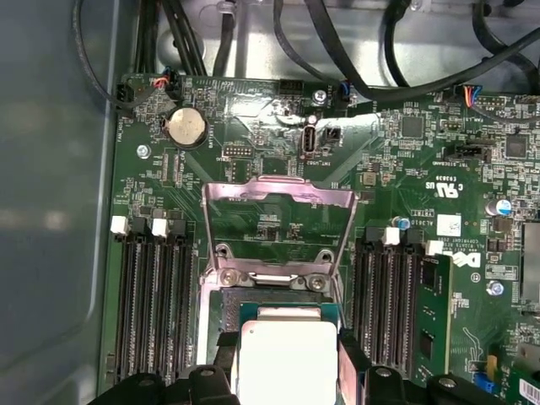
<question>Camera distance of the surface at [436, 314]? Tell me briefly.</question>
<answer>From where the picture was taken, the surface at [436, 314] is about 6.1 inches away.</answer>
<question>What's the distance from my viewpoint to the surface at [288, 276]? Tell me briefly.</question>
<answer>The estimated depth of the surface at [288, 276] from the camera is 6.9 inches.</answer>
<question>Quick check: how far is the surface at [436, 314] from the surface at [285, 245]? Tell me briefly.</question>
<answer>Straight-line distance, the surface at [436, 314] to the surface at [285, 245]: 3.1 inches.</answer>
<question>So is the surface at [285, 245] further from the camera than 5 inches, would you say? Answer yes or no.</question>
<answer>yes</answer>
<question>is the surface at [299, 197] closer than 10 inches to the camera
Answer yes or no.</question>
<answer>yes</answer>
